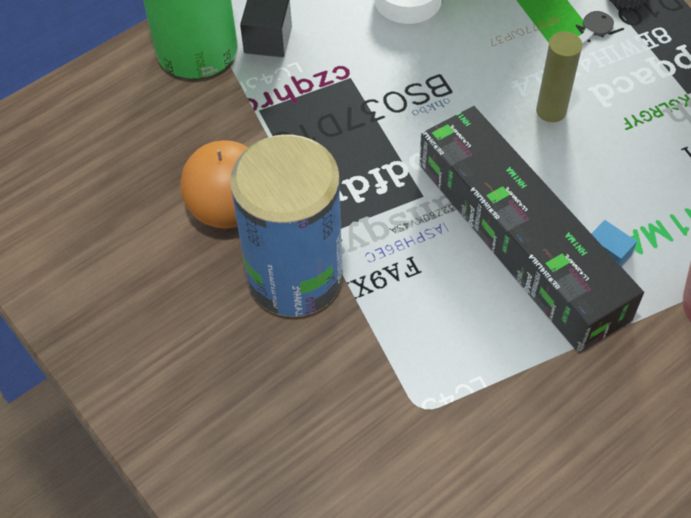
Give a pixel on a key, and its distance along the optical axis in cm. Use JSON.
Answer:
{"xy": [596, 24], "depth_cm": 89.1}

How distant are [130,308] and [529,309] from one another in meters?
0.274

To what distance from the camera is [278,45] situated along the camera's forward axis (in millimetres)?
870

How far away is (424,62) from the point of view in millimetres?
876

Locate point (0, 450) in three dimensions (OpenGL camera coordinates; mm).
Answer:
(-525, -291, -1679)

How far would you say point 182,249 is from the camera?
0.785 meters

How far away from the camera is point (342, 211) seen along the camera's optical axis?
2.625 ft

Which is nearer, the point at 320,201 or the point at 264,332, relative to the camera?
the point at 320,201

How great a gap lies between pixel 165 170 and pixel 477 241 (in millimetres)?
238

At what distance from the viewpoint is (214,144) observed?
0.767 meters

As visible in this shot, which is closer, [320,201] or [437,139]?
[320,201]

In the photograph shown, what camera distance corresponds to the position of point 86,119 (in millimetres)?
850

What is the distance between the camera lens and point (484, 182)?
2.505 feet

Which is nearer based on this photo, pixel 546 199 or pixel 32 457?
pixel 546 199

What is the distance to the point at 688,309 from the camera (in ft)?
2.433

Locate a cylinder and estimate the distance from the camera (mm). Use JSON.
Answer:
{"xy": [558, 76], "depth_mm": 798}

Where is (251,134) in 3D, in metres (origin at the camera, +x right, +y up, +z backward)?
(-0.072, 0.095, -0.840)

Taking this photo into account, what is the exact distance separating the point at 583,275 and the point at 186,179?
276 mm

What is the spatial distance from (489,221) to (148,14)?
0.983 ft
